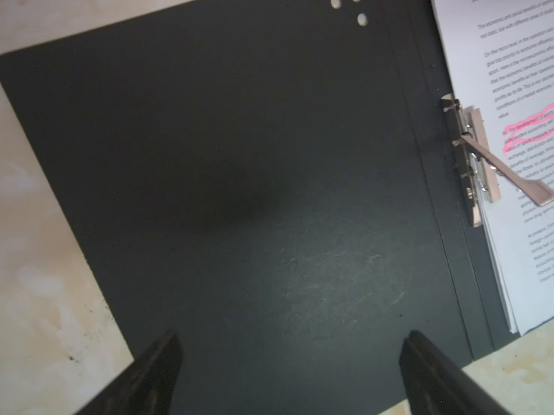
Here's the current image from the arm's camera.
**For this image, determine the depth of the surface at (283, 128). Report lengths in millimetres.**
~169 mm

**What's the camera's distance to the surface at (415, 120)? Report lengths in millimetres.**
~178 mm

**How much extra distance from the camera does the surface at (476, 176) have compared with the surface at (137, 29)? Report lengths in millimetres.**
~32 mm

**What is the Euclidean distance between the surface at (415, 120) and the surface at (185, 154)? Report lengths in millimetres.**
~163 mm

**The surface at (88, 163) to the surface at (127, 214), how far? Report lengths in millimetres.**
~36 mm

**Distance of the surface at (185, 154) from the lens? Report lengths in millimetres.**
~164 mm

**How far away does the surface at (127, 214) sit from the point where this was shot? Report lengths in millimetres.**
~165 mm

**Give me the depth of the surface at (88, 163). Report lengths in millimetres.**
~159 mm

